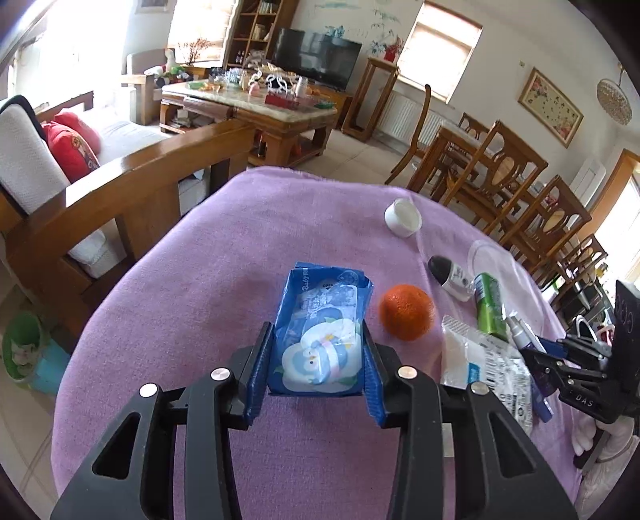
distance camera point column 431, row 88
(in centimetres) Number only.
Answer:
235.1
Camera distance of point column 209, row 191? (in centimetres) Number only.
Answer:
82.1
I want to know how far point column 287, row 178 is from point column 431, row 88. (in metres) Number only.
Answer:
3.500
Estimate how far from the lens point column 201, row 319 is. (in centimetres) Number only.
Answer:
12.5
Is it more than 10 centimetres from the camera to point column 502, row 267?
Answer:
yes
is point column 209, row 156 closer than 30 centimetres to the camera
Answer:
no
